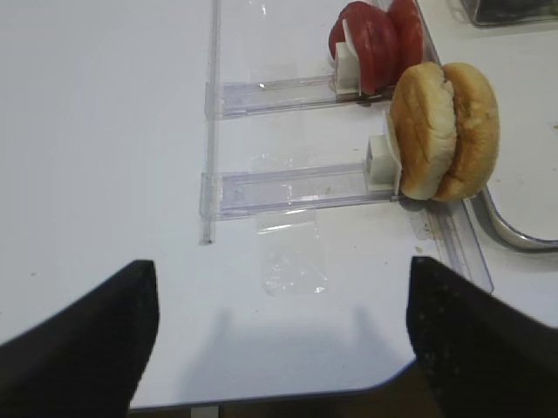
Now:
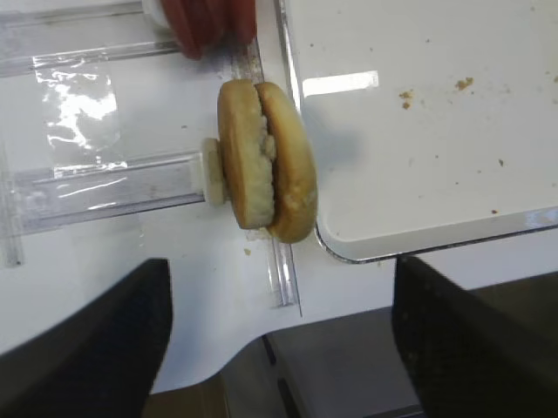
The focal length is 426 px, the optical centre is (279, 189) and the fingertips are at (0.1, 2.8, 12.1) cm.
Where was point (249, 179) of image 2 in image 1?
[433, 104]
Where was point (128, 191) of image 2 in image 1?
[308, 190]
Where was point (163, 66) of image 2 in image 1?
[341, 113]
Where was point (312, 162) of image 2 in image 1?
[490, 86]
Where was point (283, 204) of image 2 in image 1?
[464, 132]
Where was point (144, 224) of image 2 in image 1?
[319, 220]
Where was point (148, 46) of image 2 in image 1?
[331, 99]
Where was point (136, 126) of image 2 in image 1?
[317, 148]
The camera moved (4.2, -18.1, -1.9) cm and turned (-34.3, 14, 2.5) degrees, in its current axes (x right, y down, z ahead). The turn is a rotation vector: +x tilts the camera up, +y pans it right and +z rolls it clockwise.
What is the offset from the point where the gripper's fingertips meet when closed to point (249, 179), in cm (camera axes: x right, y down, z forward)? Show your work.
Same point in image 1: (433, 104)
Lens distortion: small
With the camera's turn undone = (433, 104) rotated by (34.3, -14, -2.5) degrees = (344, -234)
Shift in y = -234 - 179 = -413 px
Pixels from centre = -234 - 189 = -423 px
Depth = (focal length * move down - pixels from centre * move ahead) / shift = (426 * (-18.1) - (-423) * (-1.9)) / (-413) = (-7710.6 - 803.7) / (-413) = -8514.3 / (-413) = 20.6 cm
Right of the camera = (x - centre x) * depth / focal length = (249 - 279) * 20.6 / 426 = -1.5 cm
Down from the camera = (y - centre y) * depth / focal length = (179 - 189) * 20.6 / 426 = -0.5 cm
From the fingertips = (right, down, depth) - fingertips = (-1.5, -0.5, 20.6) - (0.1, 2.8, 12.1) = (-1.6, -3.3, 8.5) cm
Between the fingers? no
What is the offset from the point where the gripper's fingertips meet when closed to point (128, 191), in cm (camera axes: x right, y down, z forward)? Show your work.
Same point in image 1: (308, 190)
Lens distortion: small
With the camera's turn undone = (308, 190) rotated by (34.3, -14, -2.5) degrees = (188, -103)
Shift in y = -103 - 191 = -294 px
Pixels from centre = -103 - 189 = -292 px
Depth = (focal length * move down - pixels from centre * move ahead) / shift = (426 * (-18.1) - (-292) * (-1.9)) / (-294) = (-7710.6 - 554.8) / (-294) = -8265.4 / (-294) = 28.1 cm
Right of the camera = (x - centre x) * depth / focal length = (128 - 279) * 28.1 / 426 = -10.0 cm
Down from the camera = (y - centre y) * depth / focal length = (191 - 189) * 28.1 / 426 = 0.1 cm
From the fingertips = (right, down, depth) - fingertips = (-10.0, 0.1, 28.1) - (0.1, 2.8, 12.1) = (-10.1, -2.7, 16.0) cm
Between the fingers? no
